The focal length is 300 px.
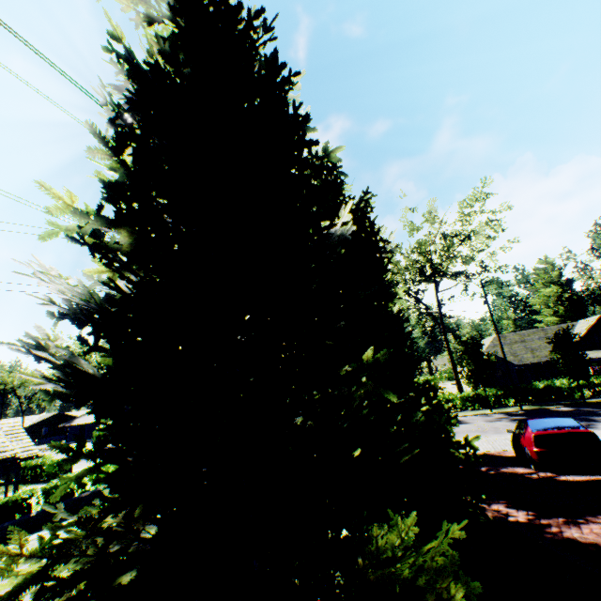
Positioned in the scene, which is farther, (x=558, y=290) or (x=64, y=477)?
(x=558, y=290)

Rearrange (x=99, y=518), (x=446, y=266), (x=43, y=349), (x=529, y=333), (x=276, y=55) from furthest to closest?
(x=529, y=333) > (x=446, y=266) > (x=276, y=55) > (x=43, y=349) > (x=99, y=518)

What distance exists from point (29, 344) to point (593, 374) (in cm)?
3590

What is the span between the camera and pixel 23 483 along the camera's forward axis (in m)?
26.5

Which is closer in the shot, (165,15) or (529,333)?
(165,15)

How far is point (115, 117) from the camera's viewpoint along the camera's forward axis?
109 inches

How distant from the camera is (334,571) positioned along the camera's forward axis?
218 centimetres

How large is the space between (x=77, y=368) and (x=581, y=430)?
12.9 metres

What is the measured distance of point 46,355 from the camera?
2.46m

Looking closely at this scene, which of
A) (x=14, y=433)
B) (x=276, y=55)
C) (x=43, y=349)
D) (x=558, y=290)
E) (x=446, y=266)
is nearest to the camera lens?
(x=43, y=349)

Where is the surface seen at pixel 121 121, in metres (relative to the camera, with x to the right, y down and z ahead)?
(-1.80, -1.80, 3.03)

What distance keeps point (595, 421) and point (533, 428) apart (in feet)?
49.4

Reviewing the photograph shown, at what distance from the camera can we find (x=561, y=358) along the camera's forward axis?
25.9m

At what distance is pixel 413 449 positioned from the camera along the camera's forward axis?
5484 mm

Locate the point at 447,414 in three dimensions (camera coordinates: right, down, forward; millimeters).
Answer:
(2936, 2280, 6004)

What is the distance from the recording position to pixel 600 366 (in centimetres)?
3522

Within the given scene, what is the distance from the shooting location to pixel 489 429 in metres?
21.3

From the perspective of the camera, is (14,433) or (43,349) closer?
(43,349)

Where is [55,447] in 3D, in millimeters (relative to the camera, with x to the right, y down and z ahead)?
(-1766, 1061, 2170)

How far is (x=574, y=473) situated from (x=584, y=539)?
192 inches

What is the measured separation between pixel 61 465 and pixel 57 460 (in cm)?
3484

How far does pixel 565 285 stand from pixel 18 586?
3355 inches

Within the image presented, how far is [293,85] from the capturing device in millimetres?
3361
